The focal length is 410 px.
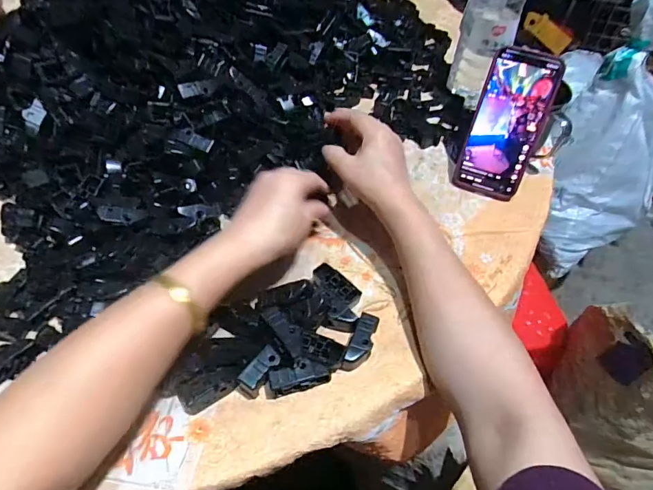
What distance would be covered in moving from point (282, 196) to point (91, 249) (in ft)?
0.601

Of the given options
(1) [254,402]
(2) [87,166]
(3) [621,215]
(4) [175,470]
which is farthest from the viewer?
(3) [621,215]

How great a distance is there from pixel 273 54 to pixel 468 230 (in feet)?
1.129

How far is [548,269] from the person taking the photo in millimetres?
922

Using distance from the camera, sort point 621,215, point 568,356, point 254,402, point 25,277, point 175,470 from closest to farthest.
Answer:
1. point 175,470
2. point 254,402
3. point 25,277
4. point 568,356
5. point 621,215

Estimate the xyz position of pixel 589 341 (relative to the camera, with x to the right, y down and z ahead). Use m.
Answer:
(0.405, 0.149, 0.612)

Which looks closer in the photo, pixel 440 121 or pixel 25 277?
pixel 25 277

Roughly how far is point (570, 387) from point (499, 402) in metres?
0.493

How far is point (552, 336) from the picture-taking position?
2.273 feet

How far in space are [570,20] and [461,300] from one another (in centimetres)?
184.1

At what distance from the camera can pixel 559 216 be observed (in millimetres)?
879

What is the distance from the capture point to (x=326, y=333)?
1.237ft

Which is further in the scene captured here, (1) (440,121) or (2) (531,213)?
(1) (440,121)

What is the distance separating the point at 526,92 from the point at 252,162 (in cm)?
30.8

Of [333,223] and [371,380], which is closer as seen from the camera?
[371,380]

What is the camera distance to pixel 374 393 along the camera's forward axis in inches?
13.54

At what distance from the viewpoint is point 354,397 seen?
13.45 inches

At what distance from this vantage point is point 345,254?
43.2cm

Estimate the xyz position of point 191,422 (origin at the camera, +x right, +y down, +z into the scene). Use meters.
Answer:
(-0.105, 0.139, 0.330)

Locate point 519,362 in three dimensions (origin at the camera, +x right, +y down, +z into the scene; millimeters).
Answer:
(154, 93, 320)

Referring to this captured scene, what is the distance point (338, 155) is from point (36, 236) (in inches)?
11.57

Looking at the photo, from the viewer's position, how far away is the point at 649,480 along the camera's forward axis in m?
0.727

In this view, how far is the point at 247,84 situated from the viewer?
50.2 cm
